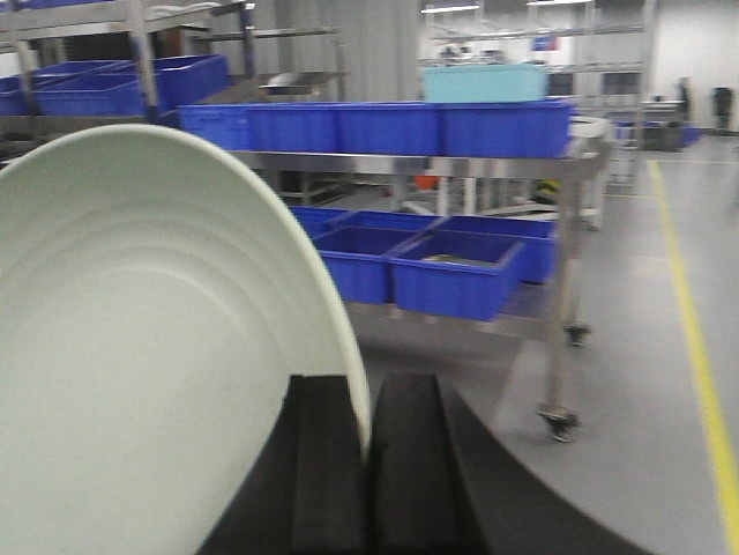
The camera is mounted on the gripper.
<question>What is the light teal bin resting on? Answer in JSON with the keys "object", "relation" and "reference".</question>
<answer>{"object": "light teal bin", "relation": "on", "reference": "blue bins"}</answer>
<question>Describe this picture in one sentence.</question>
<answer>A pale plate-like object is held up close to the camera by a dark gripper, with metal racks of mostly blue bins and a grey floor with a yellow line blurred in the background.</answer>
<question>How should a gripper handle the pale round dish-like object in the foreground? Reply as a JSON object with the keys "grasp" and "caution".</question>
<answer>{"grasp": "pinch the thin rim between the fingers", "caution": "use gentle, steady force so it does not slip or crack"}</answer>
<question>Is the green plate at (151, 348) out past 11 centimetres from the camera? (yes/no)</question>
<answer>yes</answer>
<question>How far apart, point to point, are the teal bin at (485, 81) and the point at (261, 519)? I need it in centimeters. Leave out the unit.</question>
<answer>154.2</answer>
